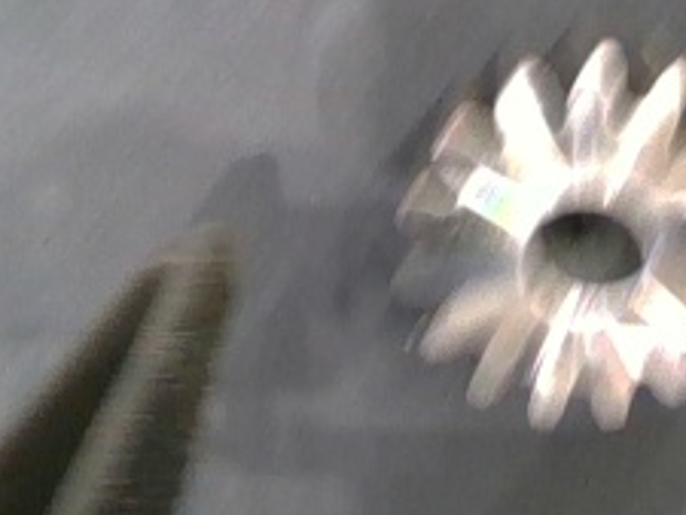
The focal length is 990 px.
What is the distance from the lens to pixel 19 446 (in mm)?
91

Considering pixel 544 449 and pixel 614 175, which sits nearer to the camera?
pixel 614 175

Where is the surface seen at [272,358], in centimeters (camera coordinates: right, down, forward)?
(-1.2, 1.8, 17.5)

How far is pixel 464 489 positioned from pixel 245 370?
0.149ft

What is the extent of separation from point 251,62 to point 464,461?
0.079 metres

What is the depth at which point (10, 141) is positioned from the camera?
167mm

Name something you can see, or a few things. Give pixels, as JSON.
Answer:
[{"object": "larger gear", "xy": [589, 233]}]

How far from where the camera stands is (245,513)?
188mm

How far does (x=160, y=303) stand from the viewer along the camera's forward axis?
10.8 centimetres

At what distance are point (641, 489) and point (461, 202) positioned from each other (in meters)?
0.070

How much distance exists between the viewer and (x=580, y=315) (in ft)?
0.460

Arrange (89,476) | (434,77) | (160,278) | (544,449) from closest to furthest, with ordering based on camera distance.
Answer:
(89,476)
(160,278)
(434,77)
(544,449)

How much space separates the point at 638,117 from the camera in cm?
13.3

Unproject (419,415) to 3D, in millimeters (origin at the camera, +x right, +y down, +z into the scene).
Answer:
(14, 28, 175)

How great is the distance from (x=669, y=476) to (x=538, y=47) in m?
0.081

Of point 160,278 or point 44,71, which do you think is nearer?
point 160,278

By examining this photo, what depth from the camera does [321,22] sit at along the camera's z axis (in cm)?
15.2

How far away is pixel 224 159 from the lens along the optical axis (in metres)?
0.162
